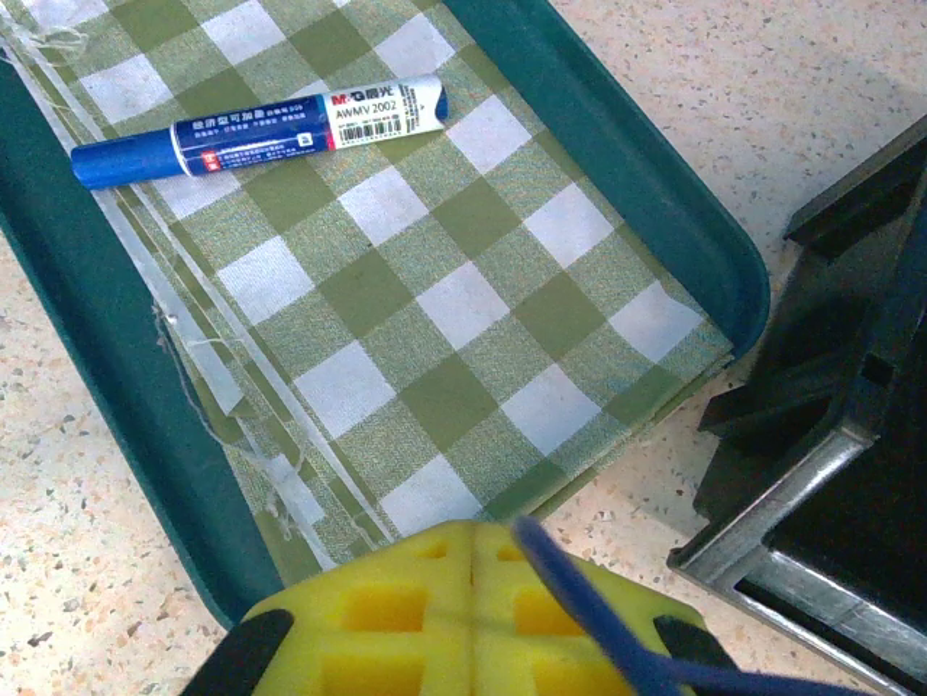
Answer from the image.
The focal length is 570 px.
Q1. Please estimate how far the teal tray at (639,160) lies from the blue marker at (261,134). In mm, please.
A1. Around 144 millimeters, point to point.

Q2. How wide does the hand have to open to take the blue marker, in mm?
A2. About 18 millimeters across.

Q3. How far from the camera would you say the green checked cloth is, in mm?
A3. 199 millimeters from the camera.

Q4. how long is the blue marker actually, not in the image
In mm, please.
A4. Approximately 128 millimeters.

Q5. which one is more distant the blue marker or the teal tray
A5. The teal tray, it's more distant.

